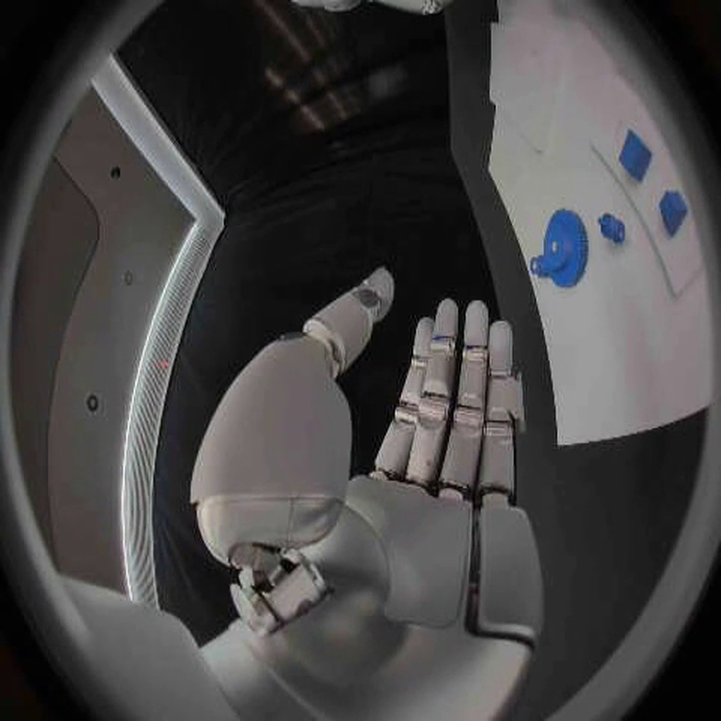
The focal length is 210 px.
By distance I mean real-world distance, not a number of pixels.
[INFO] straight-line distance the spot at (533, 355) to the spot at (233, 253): 164.0 centimetres.
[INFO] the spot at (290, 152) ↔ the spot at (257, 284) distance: 84.5 centimetres.
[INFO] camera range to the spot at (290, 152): 110.7 centimetres.
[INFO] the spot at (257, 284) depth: 103.1 centimetres.
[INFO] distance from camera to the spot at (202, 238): 121.0 centimetres.
